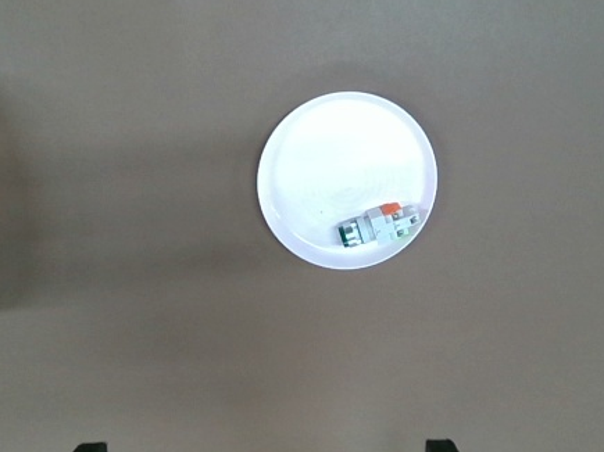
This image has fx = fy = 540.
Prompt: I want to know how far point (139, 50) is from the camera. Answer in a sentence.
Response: The depth is 535 mm.

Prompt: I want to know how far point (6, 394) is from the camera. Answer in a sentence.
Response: The depth is 641 mm.

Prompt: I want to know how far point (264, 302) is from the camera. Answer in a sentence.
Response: The depth is 609 mm.

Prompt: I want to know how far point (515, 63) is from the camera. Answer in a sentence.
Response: The depth is 539 mm.

